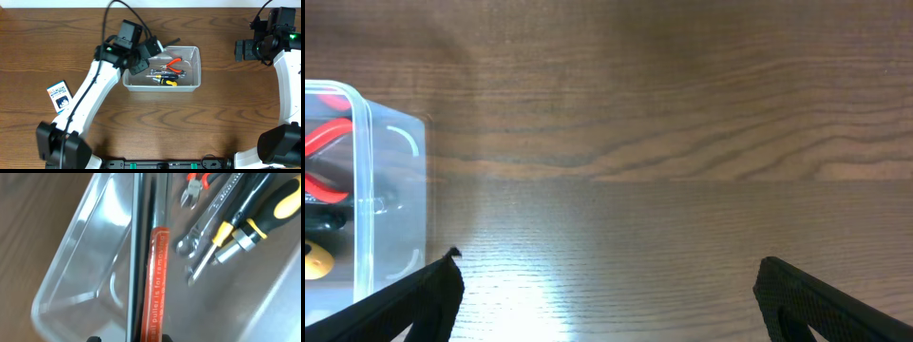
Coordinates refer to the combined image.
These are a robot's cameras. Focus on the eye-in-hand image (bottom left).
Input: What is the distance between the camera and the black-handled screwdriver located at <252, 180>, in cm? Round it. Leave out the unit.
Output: 24
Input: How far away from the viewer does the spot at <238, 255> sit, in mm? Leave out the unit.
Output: 261
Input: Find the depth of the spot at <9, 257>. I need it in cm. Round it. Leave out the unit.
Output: 33
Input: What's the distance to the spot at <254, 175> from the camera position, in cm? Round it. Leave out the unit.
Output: 24
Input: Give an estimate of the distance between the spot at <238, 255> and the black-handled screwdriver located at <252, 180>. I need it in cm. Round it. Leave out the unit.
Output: 7
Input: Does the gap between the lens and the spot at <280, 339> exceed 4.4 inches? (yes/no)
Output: yes
